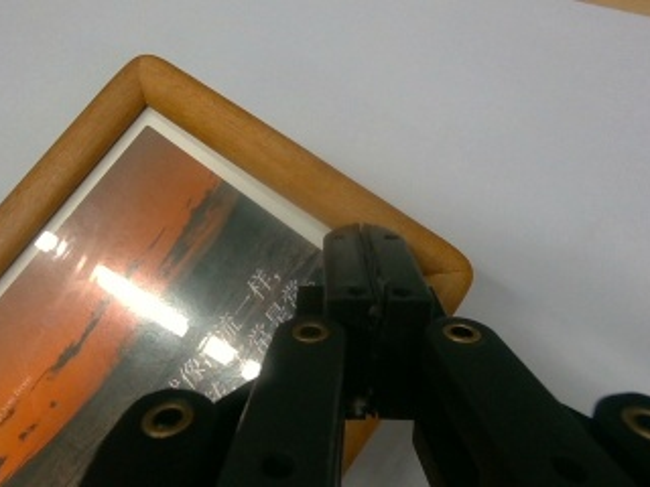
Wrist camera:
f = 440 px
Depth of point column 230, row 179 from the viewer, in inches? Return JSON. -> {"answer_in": 4.4}
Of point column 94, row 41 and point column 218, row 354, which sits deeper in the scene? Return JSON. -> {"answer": "point column 94, row 41"}
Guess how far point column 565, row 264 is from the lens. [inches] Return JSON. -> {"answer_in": 6.2}
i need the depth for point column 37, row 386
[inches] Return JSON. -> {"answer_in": 3.9}
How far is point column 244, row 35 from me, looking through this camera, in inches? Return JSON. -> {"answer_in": 9.9}
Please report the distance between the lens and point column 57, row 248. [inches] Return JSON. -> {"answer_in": 4.3}
